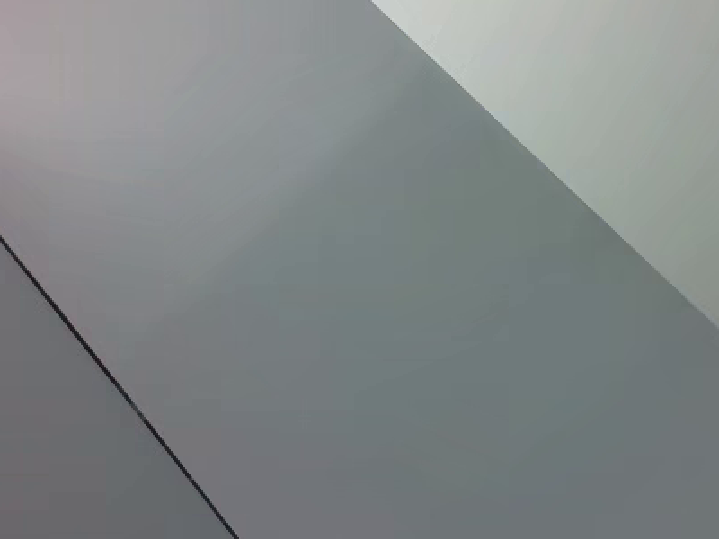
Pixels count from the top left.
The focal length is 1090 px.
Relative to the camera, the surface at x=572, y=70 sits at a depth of 195.4 centimeters.
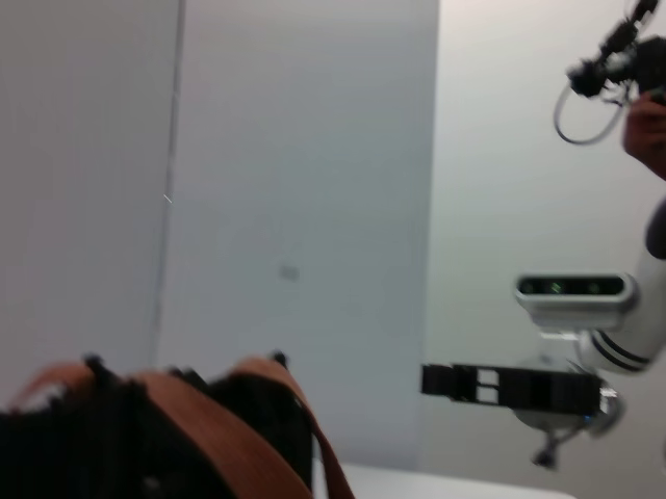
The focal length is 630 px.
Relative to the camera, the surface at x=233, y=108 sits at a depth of 85.7 centimeters.
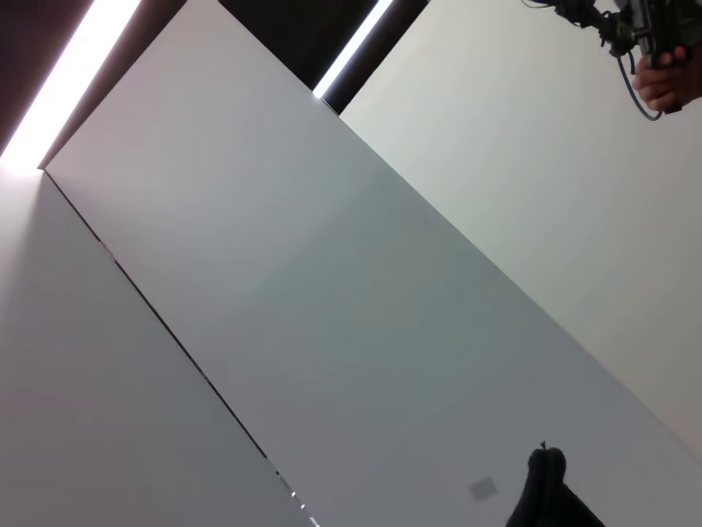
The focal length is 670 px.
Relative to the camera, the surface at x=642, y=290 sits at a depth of 160.0 centimeters.
